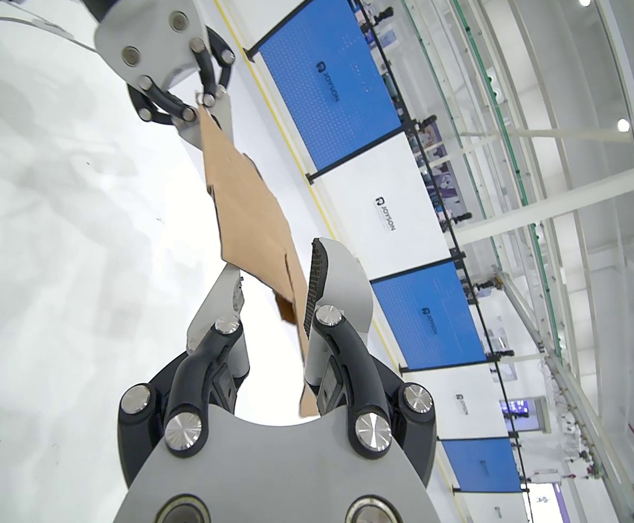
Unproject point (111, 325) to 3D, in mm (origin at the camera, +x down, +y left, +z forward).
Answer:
(76, 240, 271)

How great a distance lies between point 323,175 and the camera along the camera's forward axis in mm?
2755

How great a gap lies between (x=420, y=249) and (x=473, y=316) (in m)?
1.05

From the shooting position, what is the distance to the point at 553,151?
12.514 feet

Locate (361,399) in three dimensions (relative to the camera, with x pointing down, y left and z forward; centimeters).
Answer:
(3.6, -1.0, 6.7)

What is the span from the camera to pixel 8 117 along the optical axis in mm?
227

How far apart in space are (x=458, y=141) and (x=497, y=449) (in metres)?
4.50

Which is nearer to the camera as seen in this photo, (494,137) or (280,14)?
(280,14)

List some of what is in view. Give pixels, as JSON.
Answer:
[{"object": "carton", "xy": [249, 210]}]

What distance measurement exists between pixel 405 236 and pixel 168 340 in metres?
2.75

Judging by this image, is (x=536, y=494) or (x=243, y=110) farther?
(x=536, y=494)

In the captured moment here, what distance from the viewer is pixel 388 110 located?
2.29 metres

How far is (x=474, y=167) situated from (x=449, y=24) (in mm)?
2114

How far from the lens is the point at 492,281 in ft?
16.50

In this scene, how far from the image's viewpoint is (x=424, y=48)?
3737mm

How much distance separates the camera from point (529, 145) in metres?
3.84

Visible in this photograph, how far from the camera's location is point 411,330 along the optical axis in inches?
131.03

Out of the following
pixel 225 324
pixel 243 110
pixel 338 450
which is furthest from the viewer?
pixel 243 110
